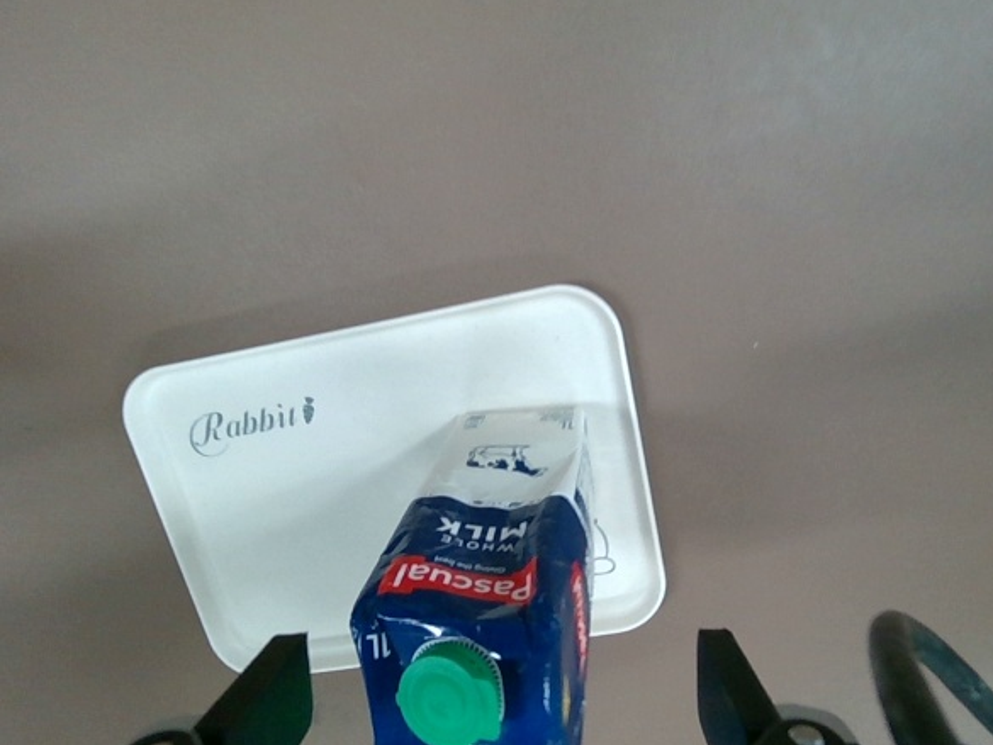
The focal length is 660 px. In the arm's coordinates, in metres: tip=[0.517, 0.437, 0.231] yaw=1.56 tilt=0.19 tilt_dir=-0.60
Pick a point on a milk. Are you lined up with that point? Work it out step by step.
Milk: pixel (484, 586)
Spot straight below the gripper: (563, 409)
Error right in the picture: about -0.015 m
Error up in the picture: about -0.015 m
Picture right, in the arm's axes = (cos(yaw), sin(yaw)) = (cos(1.56), sin(1.56)) = (0.011, 1.000)
Picture up, in the arm's axes = (-sin(yaw), cos(yaw)) = (-1.000, 0.011)
Move = error right * picture right + error up * picture up = -0.015 * (0.011, 1.000) + (-0.015) * (-1.000, 0.011) = (0.015, -0.015) m
Goal = tip + move = (0.517, 0.437) + (0.015, -0.015) = (0.532, 0.422) m
Distance to move = sqrt(0.015^2 + (-0.015)^2) = 0.021 m
Lined up (within 0.02 m)? 0.021 >= 0.02, so no
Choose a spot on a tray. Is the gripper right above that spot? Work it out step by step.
Tray: pixel (308, 487)
Spot straight below the gripper: (563, 409)
Error right in the picture: about -0.157 m
Error up in the picture: about -0.055 m
Picture right, in the arm's axes = (cos(yaw), sin(yaw)) = (cos(1.56), sin(1.56)) = (0.011, 1.000)
Picture up, in the arm's axes = (-sin(yaw), cos(yaw)) = (-1.000, 0.011)
Move = error right * picture right + error up * picture up = -0.157 * (0.011, 1.000) + (-0.055) * (-1.000, 0.011) = (0.053, -0.158) m
Goal = tip + move = (0.517, 0.437) + (0.053, -0.158) = (0.570, 0.279) m
Distance to move = sqrt(0.053^2 + (-0.158)^2) = 0.167 m
Lined up (within 0.02 m)? 0.167 >= 0.02, so no
